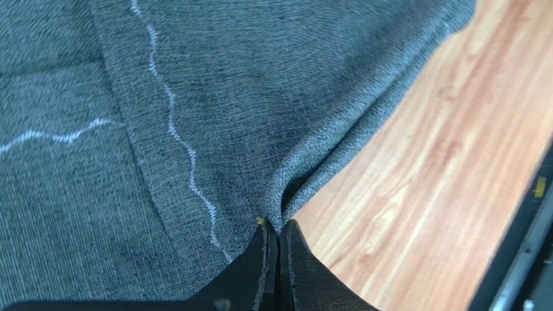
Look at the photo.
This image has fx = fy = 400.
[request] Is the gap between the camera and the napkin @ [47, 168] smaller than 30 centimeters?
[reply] Yes
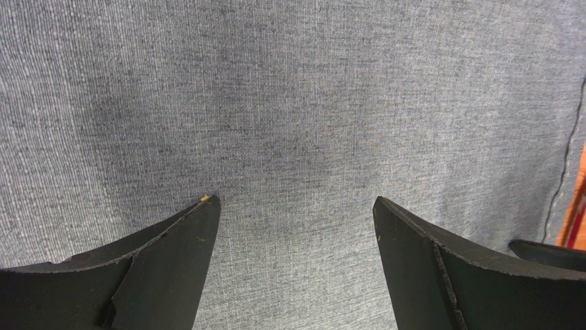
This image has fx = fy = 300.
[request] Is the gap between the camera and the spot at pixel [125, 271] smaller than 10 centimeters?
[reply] Yes
